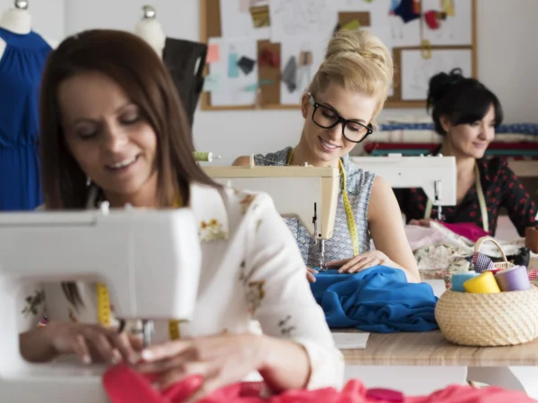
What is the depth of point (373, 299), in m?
2.262
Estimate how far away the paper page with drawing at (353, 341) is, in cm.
206.8
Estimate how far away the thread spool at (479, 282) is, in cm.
201.8
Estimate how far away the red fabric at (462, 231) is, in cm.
351.8
